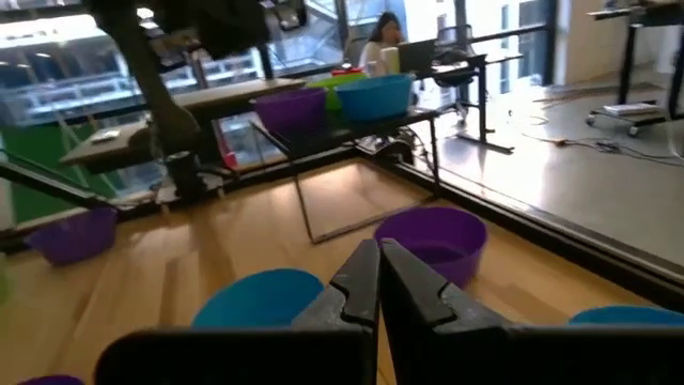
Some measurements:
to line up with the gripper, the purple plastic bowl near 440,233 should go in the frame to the left.
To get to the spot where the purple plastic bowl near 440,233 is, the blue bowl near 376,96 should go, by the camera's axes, 7cm to the right, 18cm down and 5cm back.
